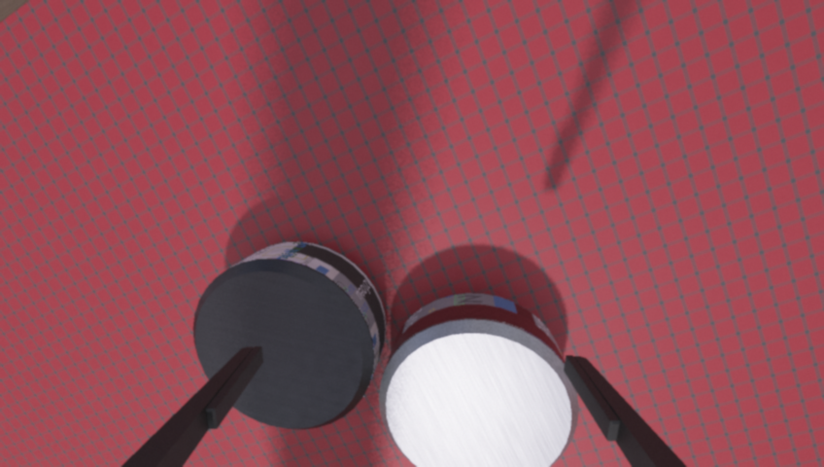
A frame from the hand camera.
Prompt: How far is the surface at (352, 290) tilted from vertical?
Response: 0 deg

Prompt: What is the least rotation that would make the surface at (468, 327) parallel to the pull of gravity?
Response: 45 deg

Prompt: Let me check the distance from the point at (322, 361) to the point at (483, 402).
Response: 0.070 m

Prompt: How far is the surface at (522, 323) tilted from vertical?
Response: 0 deg

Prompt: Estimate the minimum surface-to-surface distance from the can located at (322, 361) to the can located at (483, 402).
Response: 0.004 m

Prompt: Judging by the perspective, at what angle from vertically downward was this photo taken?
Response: 16 deg

